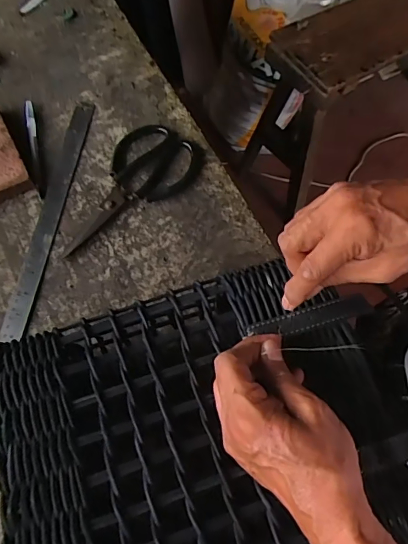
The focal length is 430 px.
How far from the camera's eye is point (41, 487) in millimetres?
303

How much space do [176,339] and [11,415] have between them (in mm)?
135

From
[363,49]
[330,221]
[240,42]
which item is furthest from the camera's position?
[240,42]

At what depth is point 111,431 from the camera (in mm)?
318

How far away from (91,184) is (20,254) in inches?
4.86

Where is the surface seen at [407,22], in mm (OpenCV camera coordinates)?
(494, -604, 1049)

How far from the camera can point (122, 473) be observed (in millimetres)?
308

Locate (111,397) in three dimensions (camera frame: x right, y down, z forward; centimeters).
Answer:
(-7.0, 9.5, 32.9)

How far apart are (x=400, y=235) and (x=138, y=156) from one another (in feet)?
1.247

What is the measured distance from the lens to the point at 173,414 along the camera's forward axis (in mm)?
326

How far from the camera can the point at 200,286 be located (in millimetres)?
364

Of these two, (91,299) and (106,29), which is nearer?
(91,299)

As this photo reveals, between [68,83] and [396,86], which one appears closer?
[68,83]

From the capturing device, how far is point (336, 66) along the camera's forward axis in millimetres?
946

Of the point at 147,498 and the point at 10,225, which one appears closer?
the point at 147,498

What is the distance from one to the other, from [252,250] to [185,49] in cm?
132.6

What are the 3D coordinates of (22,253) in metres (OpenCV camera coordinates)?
(-0.214, -0.022, 0.512)

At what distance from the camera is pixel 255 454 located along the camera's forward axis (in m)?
0.261

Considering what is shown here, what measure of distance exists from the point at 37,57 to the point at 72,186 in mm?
238

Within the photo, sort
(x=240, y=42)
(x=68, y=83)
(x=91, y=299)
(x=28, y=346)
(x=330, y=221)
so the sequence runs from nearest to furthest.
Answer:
(x=330, y=221) < (x=28, y=346) < (x=91, y=299) < (x=68, y=83) < (x=240, y=42)

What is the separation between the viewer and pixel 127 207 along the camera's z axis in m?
0.532

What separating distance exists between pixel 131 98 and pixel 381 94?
1.558m

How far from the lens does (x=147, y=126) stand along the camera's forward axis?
0.580 m
